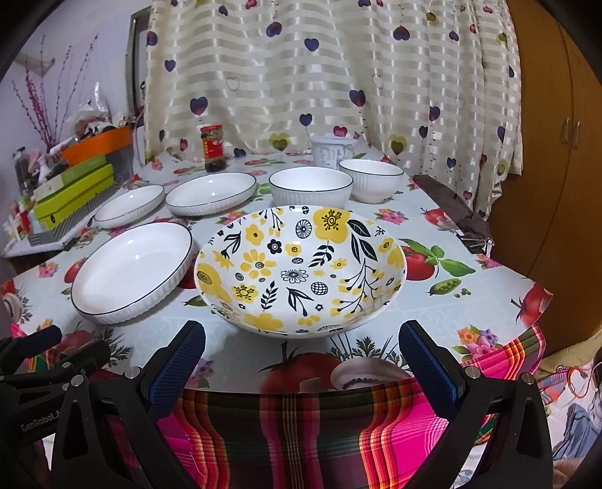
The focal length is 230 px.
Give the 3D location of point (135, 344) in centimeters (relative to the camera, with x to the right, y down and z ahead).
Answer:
(-15.2, 8.2, 16.3)

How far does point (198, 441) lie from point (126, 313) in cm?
12.6

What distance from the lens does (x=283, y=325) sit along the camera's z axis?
182 millimetres

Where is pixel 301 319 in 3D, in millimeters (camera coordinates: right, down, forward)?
(1, 52, 186)

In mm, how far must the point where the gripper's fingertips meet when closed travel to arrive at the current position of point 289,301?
75

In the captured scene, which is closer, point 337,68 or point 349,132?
point 337,68

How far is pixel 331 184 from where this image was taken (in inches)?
14.03

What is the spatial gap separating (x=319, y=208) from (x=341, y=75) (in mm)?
642

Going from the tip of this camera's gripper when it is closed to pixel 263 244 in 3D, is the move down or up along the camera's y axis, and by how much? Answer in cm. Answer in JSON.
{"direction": "up", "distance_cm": 4.9}

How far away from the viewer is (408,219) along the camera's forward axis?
1.146ft

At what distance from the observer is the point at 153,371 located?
0.063 m

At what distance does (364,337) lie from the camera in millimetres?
178

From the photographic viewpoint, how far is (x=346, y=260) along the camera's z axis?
0.797 ft

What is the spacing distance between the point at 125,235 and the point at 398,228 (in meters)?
0.406

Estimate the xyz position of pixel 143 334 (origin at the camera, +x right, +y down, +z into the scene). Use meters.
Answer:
(-0.149, 0.075, 0.174)

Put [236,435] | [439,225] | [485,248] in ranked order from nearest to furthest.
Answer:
[236,435]
[439,225]
[485,248]

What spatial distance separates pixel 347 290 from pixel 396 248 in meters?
0.060

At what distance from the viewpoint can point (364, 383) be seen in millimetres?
138

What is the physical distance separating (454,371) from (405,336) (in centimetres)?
3.5

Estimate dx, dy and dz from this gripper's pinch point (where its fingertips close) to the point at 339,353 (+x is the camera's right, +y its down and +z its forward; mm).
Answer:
(29, 39, 38)

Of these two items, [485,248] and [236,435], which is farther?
[485,248]

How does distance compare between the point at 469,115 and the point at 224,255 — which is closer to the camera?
the point at 224,255

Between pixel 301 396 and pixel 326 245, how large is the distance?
0.543 ft

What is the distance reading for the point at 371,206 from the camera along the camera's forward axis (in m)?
0.385

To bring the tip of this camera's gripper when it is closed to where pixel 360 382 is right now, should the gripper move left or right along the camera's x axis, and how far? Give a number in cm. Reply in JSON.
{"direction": "right", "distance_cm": 4.0}

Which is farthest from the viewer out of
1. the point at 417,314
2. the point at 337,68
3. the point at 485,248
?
the point at 485,248

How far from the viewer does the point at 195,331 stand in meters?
0.094
